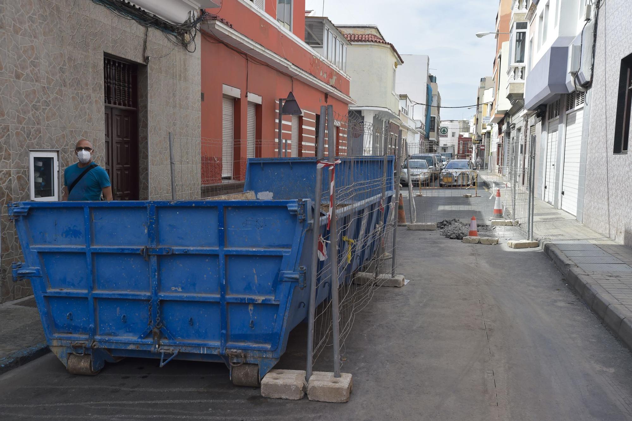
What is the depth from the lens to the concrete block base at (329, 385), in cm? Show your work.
Edge pixels: (306, 386), (352, 388)
Real size across the view ≈ 34.2 cm
Apparent size = sqrt((352 - 306)^2 + (388 - 386)^2) = 46 px
Focal length ≈ 550 px
Depth = focal length * real size / apparent size = 550 * 34.2 / 46 = 408.9 cm
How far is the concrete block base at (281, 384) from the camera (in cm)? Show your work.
Edge pixels: (260, 382), (306, 385)
Real size across the view ≈ 34.8 cm
Apparent size = sqrt((306 - 260)^2 + (385 - 382)^2) = 46 px
Depth = focal length * real size / apparent size = 550 * 34.8 / 46 = 416.1 cm
